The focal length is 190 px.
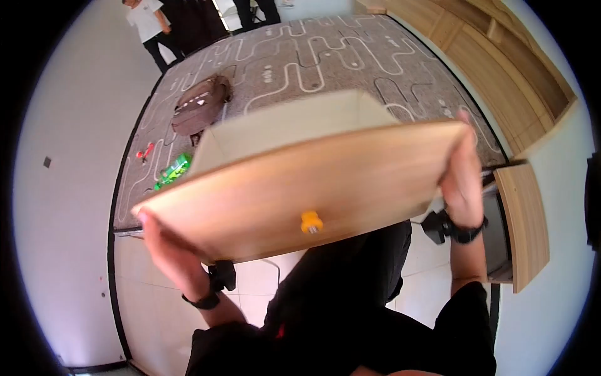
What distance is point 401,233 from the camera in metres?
0.52

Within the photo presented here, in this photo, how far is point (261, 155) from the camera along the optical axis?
0.15 metres

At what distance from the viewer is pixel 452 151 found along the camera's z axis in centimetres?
17.6

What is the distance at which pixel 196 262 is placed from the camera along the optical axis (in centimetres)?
22.8

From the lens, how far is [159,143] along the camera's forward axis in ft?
2.46

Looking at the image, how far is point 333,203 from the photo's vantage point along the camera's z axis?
0.725ft

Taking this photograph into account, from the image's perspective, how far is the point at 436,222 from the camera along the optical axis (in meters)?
0.25
